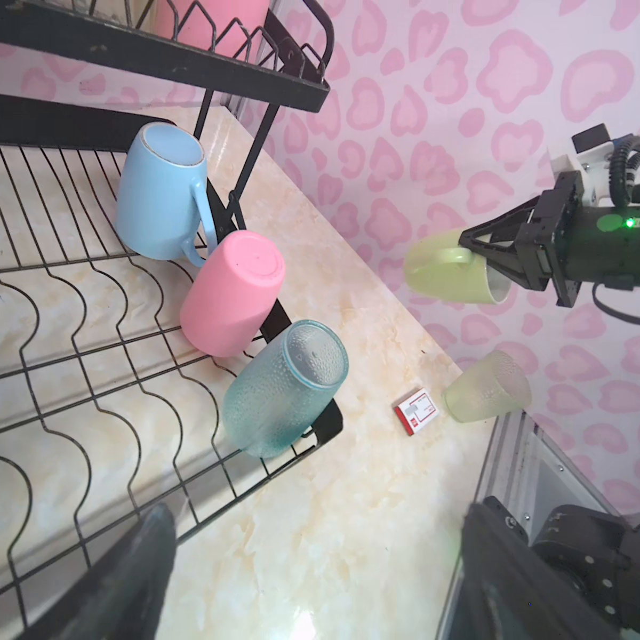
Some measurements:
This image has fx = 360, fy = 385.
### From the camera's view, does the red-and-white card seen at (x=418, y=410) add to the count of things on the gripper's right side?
Yes.

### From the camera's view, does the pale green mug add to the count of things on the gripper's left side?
No.

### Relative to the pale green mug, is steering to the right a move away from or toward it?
Toward.

